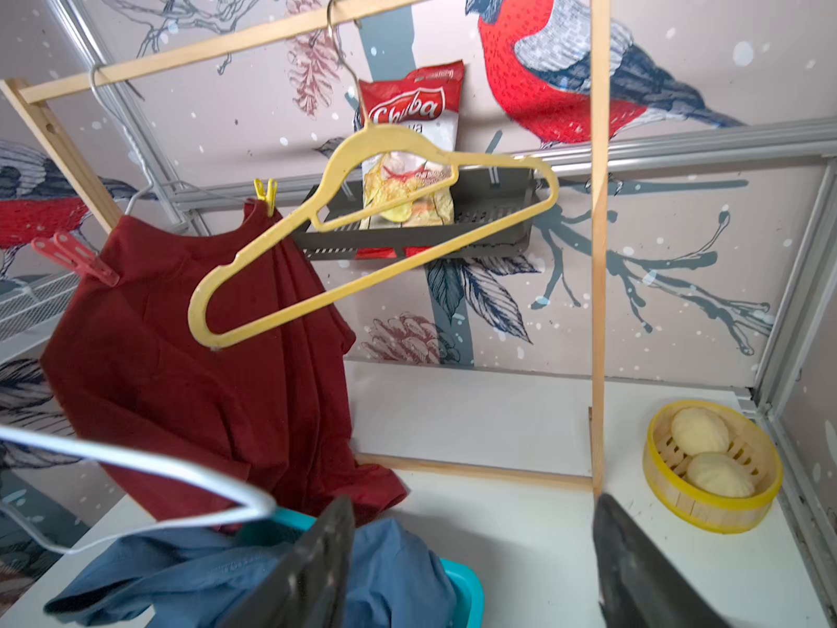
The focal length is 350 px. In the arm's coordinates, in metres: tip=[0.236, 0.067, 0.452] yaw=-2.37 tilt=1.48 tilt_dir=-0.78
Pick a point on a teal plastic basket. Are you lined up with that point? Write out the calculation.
Teal plastic basket: at (470, 607)
Spot straight below the gripper: below the picture
Offset right in the picture: about -0.045 m
Offset up in the picture: about 0.105 m
Picture right, in the arm's axes = (cos(yaw), sin(yaw)) = (cos(-2.37), sin(-2.37)) = (-0.717, -0.697)
Picture up, in the arm's axes = (-sin(yaw), cos(yaw)) = (0.697, -0.717)
Move = offset right * picture right + offset up * picture up = -0.045 * (-0.717, -0.697) + 0.105 * (0.697, -0.717) = (0.105, -0.044) m
New position = tip + move = (0.236, 0.067) + (0.105, -0.044) = (0.341, 0.023) m
Distance to move = sqrt(0.105^2 + (-0.044)^2) = 0.114 m
Lined up (within 0.02 m)? 0.114 >= 0.02, so no
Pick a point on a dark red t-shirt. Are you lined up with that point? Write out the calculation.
Dark red t-shirt: at (243, 408)
Spot straight below the gripper: below the picture
Offset right in the picture: about -0.292 m
Offset up in the picture: about 0.234 m
Picture right, in the arm's axes = (cos(yaw), sin(yaw)) = (cos(-2.37), sin(-2.37)) = (-0.717, -0.697)
Picture up, in the arm's axes = (-sin(yaw), cos(yaw)) = (0.697, -0.717)
Move = offset right * picture right + offset up * picture up = -0.292 * (-0.717, -0.697) + 0.234 * (0.697, -0.717) = (0.372, 0.036) m
New position = tip + move = (0.236, 0.067) + (0.372, 0.036) = (0.608, 0.103) m
Distance to move = sqrt(0.372^2 + 0.036^2) = 0.374 m
Lined up (within 0.02 m)? 0.374 >= 0.02, so no
